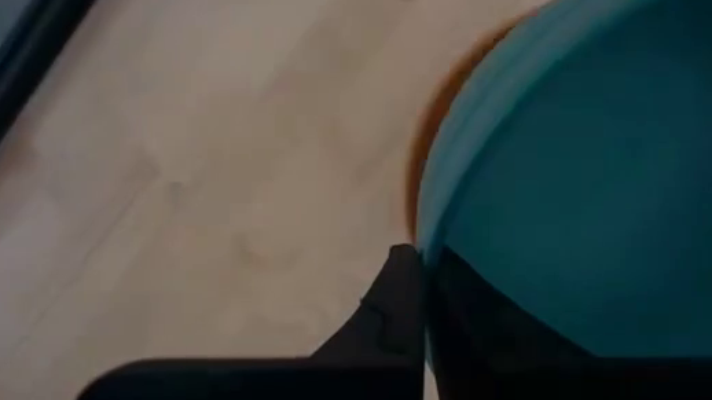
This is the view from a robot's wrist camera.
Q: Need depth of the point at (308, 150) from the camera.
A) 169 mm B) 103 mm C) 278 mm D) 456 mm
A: C)
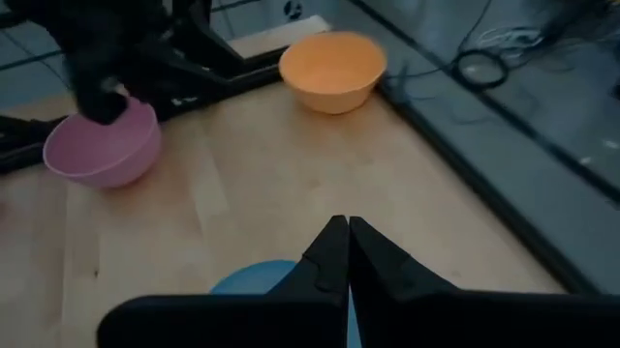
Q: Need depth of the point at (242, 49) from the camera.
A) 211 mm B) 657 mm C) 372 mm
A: B)
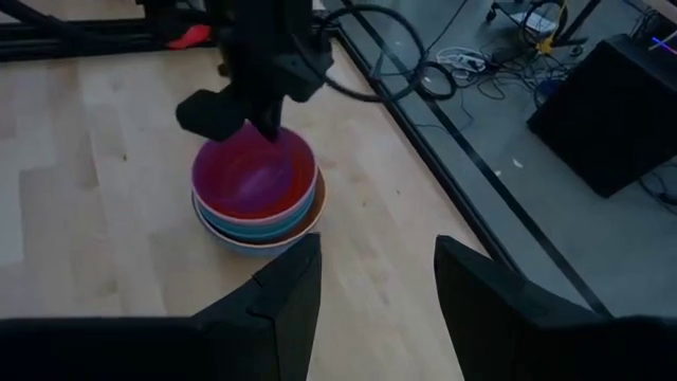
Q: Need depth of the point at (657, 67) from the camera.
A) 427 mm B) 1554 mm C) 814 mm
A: B)
